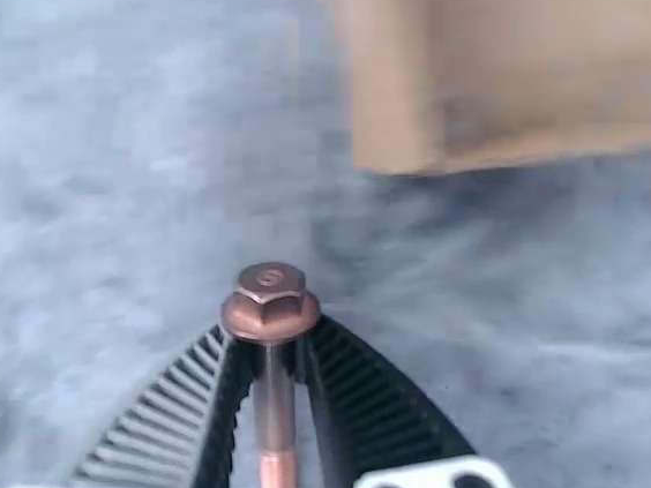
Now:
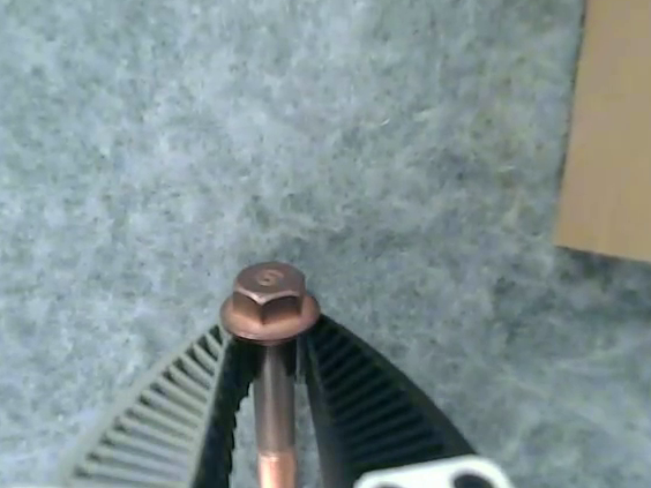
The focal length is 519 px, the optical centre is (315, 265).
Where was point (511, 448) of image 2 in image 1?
hidden
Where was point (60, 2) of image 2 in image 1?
out of view
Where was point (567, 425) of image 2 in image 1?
[437, 352]
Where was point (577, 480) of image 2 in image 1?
[464, 404]
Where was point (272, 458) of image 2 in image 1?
moved
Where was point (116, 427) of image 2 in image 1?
on the gripper
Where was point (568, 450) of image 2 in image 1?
[445, 376]
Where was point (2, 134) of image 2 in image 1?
out of view
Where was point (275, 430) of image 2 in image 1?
moved
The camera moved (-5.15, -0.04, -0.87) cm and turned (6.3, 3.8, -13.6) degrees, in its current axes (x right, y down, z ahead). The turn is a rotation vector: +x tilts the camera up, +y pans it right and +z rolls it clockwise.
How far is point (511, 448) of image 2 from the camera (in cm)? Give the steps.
Same point in image 1: hidden, so can't triangulate
Depth: about 13.7 cm
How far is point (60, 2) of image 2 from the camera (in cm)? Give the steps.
Same point in image 1: out of view, so can't triangulate
Depth: about 11.7 cm
